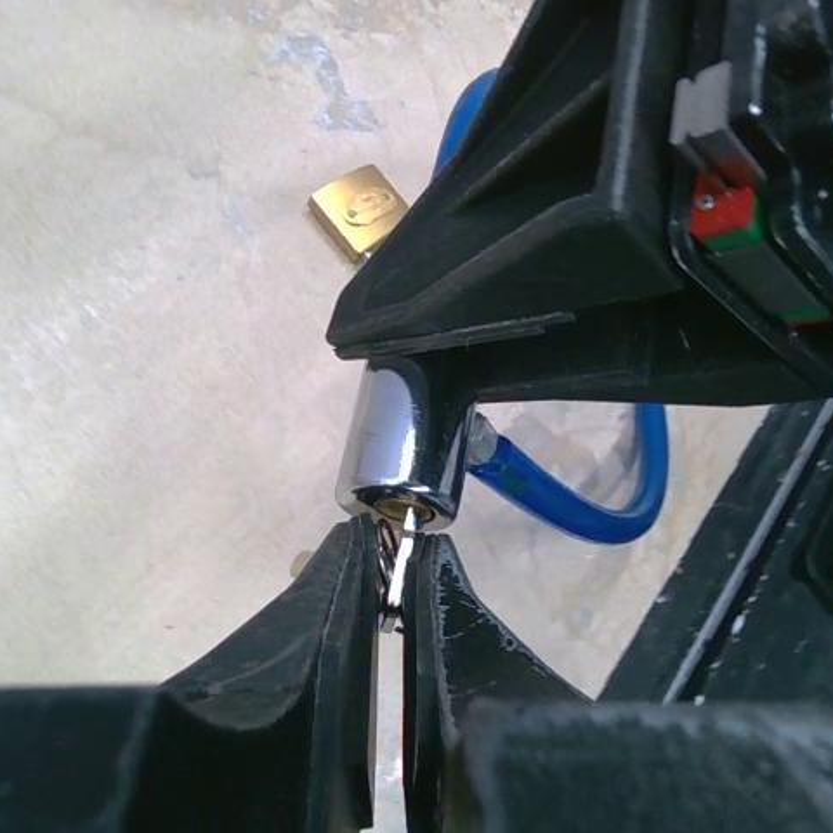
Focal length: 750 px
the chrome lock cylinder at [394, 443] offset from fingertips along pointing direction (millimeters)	10
